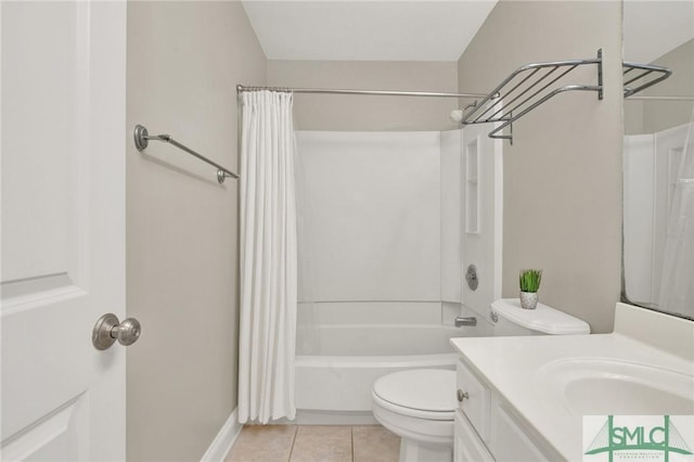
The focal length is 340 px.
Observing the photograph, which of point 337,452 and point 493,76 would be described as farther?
point 493,76

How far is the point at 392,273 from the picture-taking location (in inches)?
103

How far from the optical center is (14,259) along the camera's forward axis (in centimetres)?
44

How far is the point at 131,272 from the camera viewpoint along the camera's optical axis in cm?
96

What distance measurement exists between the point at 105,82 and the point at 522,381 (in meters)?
1.00

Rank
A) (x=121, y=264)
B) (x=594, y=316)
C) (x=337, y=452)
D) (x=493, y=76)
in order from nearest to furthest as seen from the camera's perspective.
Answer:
(x=121, y=264) < (x=594, y=316) < (x=337, y=452) < (x=493, y=76)

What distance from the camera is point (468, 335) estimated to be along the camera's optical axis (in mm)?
2268

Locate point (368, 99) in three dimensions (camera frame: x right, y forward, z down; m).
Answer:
(0.17, 2.68, -1.05)

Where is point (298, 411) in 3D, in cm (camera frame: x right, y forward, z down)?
(-28, 196, 105)

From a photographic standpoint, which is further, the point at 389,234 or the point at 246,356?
the point at 389,234

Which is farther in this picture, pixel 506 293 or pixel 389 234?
pixel 389 234

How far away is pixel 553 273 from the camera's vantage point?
141 centimetres

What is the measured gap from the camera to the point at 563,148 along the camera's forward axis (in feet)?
4.43

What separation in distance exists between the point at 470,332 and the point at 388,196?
1126mm

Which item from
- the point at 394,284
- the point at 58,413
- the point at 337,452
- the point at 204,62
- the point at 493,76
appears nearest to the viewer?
the point at 58,413

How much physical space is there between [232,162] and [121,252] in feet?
4.09

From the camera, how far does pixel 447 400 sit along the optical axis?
137 cm

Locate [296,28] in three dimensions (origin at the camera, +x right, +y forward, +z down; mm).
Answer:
(-336, 2238, -1346)

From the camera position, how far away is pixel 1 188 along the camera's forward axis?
0.42m

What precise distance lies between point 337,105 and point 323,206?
82 centimetres

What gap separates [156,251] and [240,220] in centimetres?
81

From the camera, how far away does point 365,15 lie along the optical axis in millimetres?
2086

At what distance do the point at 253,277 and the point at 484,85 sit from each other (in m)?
1.87
